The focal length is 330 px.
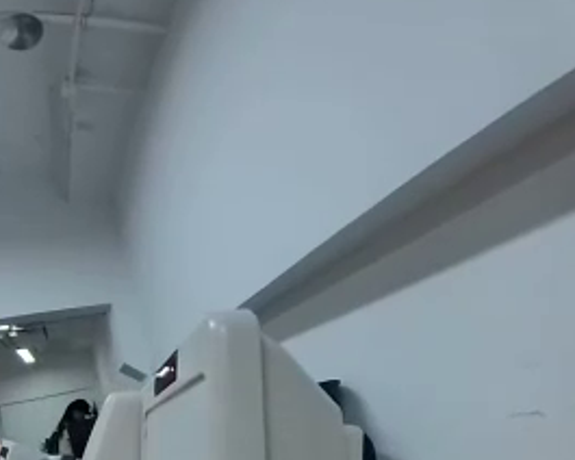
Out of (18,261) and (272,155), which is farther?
(18,261)

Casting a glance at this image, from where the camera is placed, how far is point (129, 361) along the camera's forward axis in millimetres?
2565

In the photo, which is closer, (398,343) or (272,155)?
(398,343)

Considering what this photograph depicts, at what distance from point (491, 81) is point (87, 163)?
312.1 cm

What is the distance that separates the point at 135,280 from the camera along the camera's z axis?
109.88 inches

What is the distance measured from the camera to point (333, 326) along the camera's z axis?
1.017 m

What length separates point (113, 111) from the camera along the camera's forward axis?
2.441 meters

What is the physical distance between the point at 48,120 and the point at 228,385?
318.8cm

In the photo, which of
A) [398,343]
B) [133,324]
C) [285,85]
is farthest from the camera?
[133,324]

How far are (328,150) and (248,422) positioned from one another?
794 millimetres

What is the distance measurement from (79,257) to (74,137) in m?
1.132

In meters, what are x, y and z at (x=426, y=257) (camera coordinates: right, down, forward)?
(0.332, 0.052, 0.773)

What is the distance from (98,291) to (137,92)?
5.846ft

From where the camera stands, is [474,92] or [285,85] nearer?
[474,92]

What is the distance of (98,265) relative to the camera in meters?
2.935

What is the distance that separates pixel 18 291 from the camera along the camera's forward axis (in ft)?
7.826

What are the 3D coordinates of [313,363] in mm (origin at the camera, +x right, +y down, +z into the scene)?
(97, 459, 1080)

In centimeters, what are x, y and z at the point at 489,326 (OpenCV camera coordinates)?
(43.5, 17.9, 62.7)

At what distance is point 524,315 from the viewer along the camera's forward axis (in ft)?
1.882

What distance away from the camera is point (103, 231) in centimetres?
315.4

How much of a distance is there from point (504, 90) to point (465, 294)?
414mm

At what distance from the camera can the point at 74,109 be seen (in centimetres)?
225.8

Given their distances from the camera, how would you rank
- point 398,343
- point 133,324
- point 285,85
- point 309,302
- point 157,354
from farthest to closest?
point 133,324 → point 157,354 → point 309,302 → point 285,85 → point 398,343
